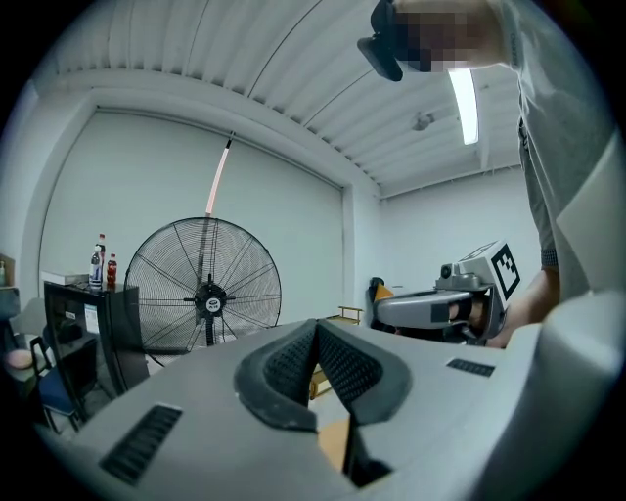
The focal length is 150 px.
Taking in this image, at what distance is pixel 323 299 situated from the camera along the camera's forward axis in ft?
6.203

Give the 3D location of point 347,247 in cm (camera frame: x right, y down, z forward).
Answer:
(49.3, -1.7, 213.3)

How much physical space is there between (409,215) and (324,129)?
1.988 m

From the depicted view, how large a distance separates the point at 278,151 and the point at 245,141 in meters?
0.377

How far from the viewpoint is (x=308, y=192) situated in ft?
6.279

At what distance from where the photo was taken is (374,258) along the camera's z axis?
2376 millimetres

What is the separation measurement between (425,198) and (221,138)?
309.9cm

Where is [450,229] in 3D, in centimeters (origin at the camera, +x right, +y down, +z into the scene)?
(215.2, -29.6, 183.8)

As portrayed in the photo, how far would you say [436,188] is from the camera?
79.94 inches

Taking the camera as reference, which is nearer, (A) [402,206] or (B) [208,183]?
(B) [208,183]

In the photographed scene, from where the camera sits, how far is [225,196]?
1.237 meters

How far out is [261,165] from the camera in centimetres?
149.4

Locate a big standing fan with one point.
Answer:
[203, 295]

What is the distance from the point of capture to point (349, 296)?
6.491 ft

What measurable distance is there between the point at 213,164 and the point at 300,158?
97.6 cm

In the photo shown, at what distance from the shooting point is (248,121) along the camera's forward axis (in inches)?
43.58

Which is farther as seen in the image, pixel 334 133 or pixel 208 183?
pixel 334 133
